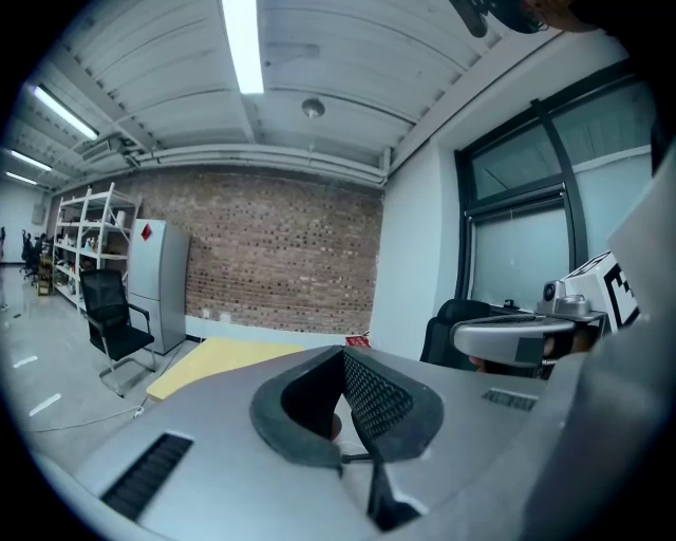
Which is at a greater distance from the camera, the table located at column 218, row 357 or the point at column 345, row 193?
the point at column 345, row 193

How much deeper does the point at column 339, row 268 sit in the image than the point at column 472, row 274?
3.2 feet

Tell me how far into the scene the point at column 297, row 132 sits, measured from the camera.
5.2 feet

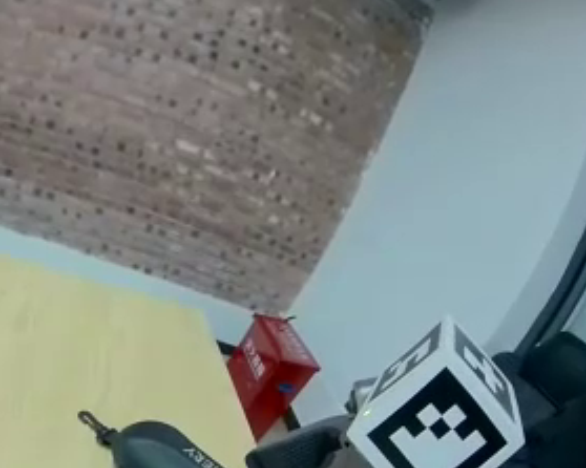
Which is at a greater distance from the camera, the point at column 68, row 288 or the point at column 351, row 166?
the point at column 351, row 166

Tell me how far into the scene the point at column 215, row 236 sits, measured from the camera.
5.7 feet

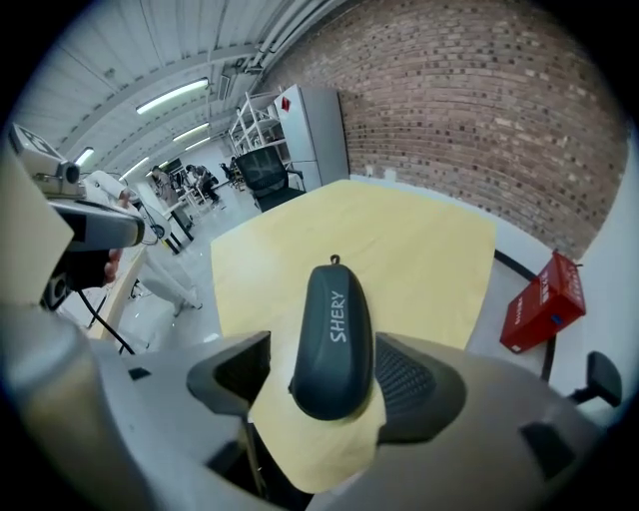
Which is at a greater distance from the camera, the point at column 367, row 201 or the point at column 418, row 236?
the point at column 367, row 201

Tell me how far into the scene the point at column 215, row 216 sits, measured from the camera.
9.5 feet

